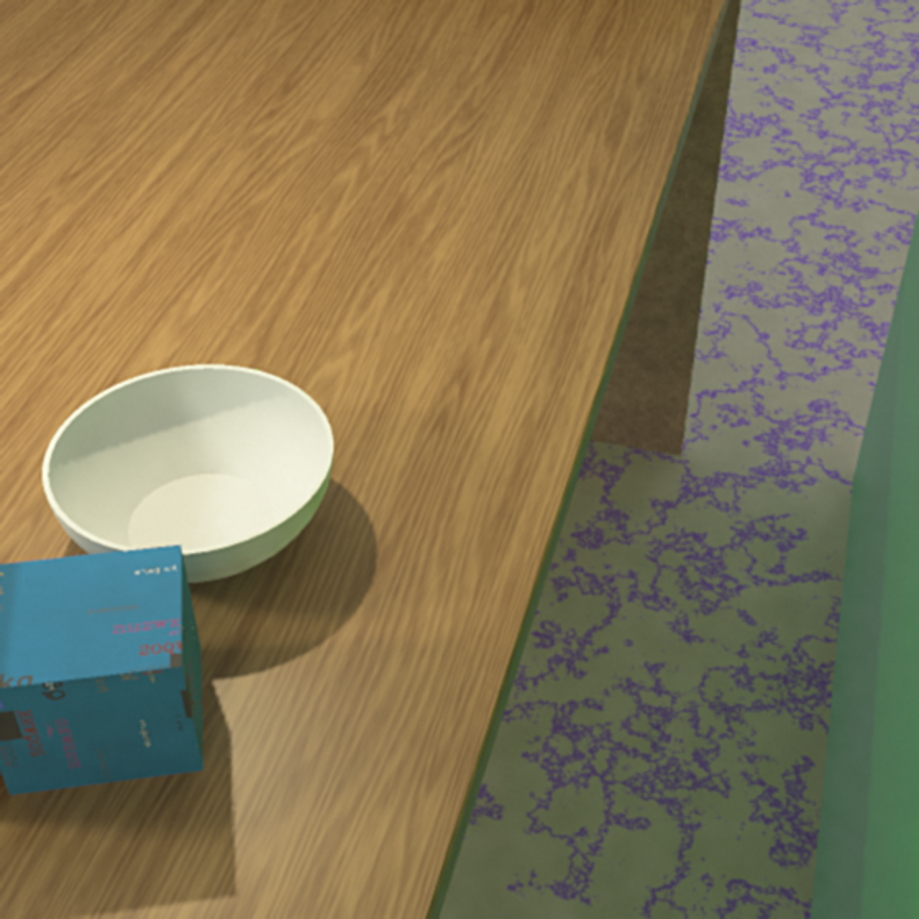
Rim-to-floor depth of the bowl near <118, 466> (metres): 0.063
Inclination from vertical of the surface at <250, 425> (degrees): 37
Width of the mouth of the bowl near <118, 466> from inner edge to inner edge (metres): 0.181
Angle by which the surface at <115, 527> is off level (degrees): 38
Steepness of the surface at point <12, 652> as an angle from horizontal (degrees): 0
